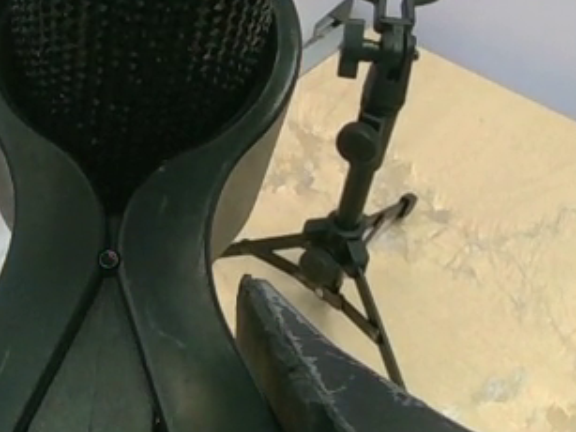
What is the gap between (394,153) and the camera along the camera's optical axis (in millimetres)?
640

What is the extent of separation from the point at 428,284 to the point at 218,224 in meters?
0.45

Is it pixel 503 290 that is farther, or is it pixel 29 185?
pixel 503 290

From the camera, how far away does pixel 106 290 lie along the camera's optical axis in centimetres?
10.1

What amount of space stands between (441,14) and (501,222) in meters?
0.24

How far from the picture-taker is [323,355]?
0.11 metres

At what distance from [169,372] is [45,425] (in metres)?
0.02

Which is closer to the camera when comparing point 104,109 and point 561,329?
point 104,109

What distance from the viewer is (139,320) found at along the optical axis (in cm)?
9.9

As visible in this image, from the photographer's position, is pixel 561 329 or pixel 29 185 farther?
pixel 561 329

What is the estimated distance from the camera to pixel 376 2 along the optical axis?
1.330 ft

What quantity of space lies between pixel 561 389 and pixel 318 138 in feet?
0.81

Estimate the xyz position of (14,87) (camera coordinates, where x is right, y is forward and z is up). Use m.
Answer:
(-0.039, 0.111, 0.018)

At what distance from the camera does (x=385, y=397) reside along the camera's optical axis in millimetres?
96

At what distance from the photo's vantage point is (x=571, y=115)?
733 millimetres

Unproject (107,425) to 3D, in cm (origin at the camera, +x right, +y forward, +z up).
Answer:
(-2.1, 9.4, -2.5)

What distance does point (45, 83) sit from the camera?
10.5cm

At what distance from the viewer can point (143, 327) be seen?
0.10 meters

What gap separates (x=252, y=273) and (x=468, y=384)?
0.14m

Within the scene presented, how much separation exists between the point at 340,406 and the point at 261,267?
0.44 m

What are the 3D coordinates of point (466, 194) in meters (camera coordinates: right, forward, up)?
(0.127, 0.620, 0.017)
